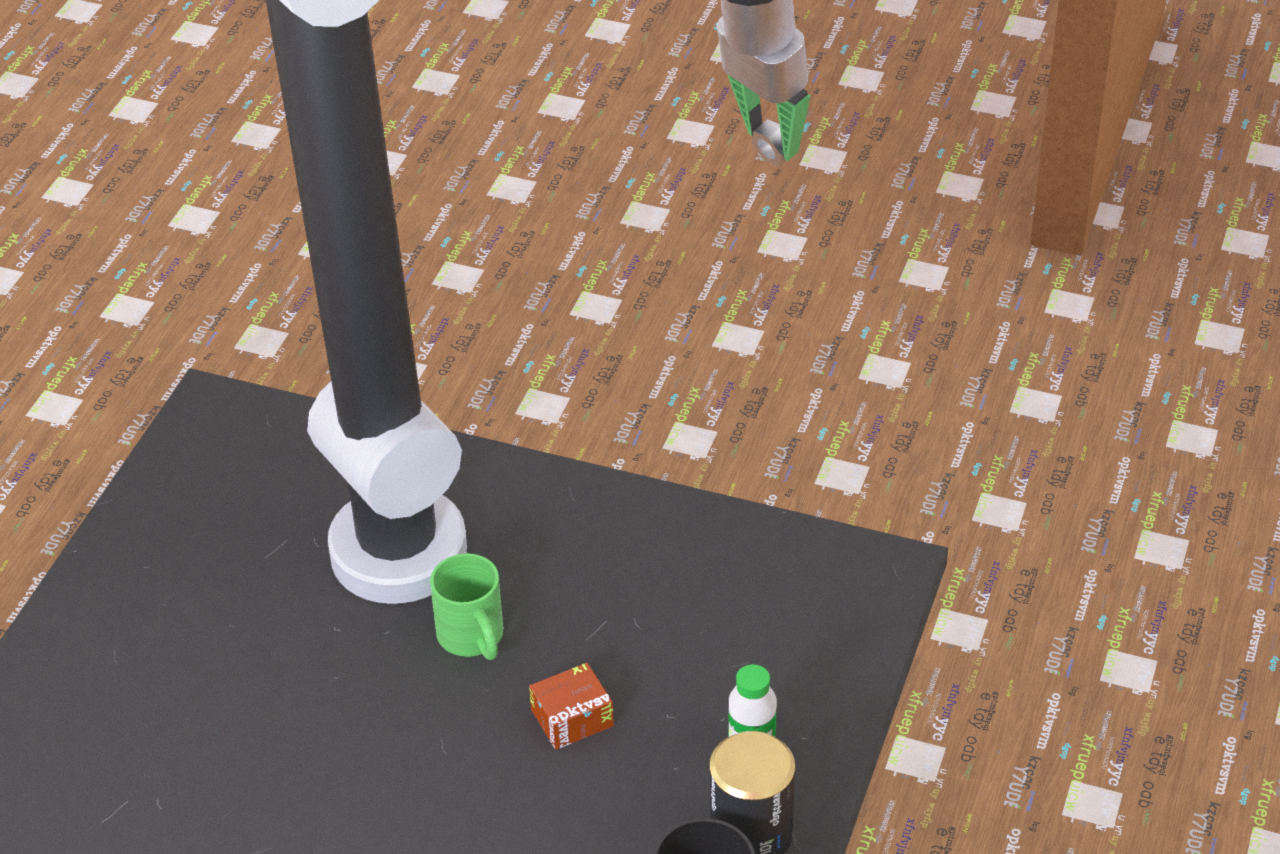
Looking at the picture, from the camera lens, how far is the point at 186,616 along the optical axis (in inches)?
95.66

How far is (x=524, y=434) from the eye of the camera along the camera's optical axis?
12.691ft

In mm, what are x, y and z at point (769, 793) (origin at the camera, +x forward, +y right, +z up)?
(2129, 111, -315)

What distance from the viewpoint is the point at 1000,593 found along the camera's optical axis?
3.613m

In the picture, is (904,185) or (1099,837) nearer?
(1099,837)

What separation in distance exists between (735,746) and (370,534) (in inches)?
18.10

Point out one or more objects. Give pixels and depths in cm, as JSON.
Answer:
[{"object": "box", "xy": [571, 705], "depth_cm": 229.2}, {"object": "mug", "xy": [467, 605], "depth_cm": 233.5}]

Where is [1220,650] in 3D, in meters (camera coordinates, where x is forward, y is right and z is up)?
(3.527, 0.827, -0.318)

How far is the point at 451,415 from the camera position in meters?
3.902

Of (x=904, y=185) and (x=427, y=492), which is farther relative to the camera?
(x=904, y=185)

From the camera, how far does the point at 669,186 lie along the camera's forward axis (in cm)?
429.7

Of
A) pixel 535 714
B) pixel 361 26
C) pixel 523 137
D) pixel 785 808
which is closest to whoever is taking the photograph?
pixel 361 26

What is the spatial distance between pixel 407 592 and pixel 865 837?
110.2 cm

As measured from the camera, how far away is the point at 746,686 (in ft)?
7.273

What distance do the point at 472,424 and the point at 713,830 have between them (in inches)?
71.89

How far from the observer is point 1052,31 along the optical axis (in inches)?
181.05

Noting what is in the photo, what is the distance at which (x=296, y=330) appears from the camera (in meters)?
4.052

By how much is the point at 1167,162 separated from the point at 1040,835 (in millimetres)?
1478
